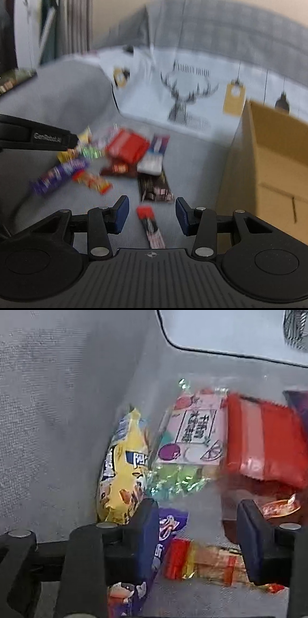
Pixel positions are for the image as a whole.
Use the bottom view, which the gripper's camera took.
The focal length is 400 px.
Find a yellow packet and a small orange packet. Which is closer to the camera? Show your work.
Yellow packet: at (123, 467), depth ≈ 26.5 cm
Small orange packet: at (211, 567), depth ≈ 22.8 cm
Comparison: 22.8 < 26.5
Answer: small orange packet
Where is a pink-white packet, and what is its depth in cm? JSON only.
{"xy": [192, 432], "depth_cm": 30.0}
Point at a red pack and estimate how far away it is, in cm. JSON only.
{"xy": [265, 440], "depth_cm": 28.0}
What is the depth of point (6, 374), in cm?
17.0
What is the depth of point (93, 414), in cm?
26.4
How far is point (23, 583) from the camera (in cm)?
7.5
